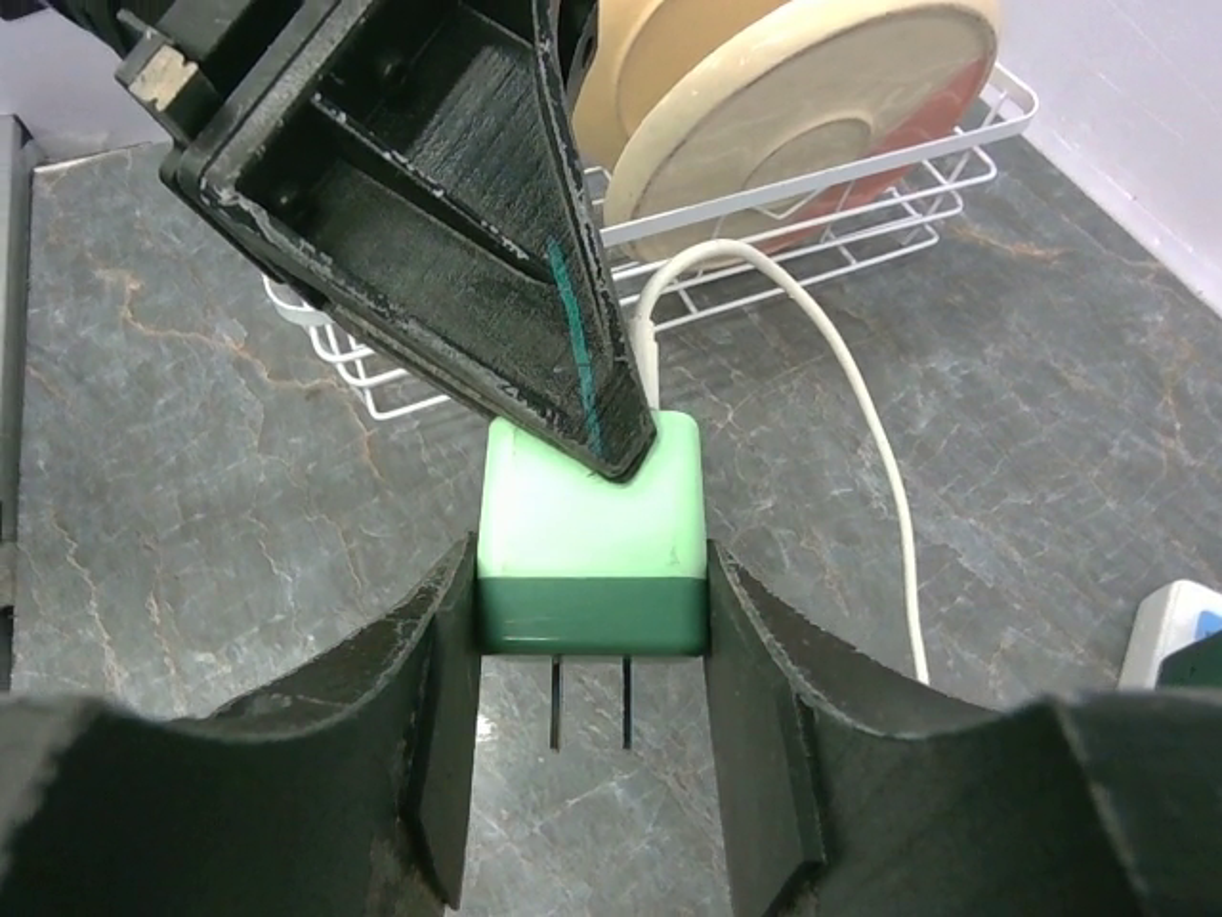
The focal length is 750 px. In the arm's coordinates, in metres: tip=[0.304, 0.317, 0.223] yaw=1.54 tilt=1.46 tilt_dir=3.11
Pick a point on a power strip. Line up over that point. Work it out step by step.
Power strip: at (1180, 612)
Going straight down, the gripper lands at: (598, 564)
Offset right in the picture ≈ 0.263 m
Offset up in the picture ≈ 0.061 m, after correcting for the viewing angle (in raw pixels, the point is below the landing spot)
Picture right, in the arm's axes = (cos(yaw), sin(yaw)) = (cos(1.54), sin(1.54)) = (0.031, 1.000)
Picture up, in the arm's axes = (-sin(yaw), cos(yaw)) = (-1.000, 0.031)
Move = offset right * picture right + offset up * picture up = 0.263 * (0.031, 1.000) + 0.061 * (-1.000, 0.031) = (-0.053, 0.265) m
Target = tip + move = (0.304, 0.317) + (-0.053, 0.265) = (0.251, 0.582) m
Distance to move = sqrt((-0.053)^2 + 0.265^2) = 0.270 m
Lined up before moving (within 0.02 m)? 0.270 >= 0.02, so no
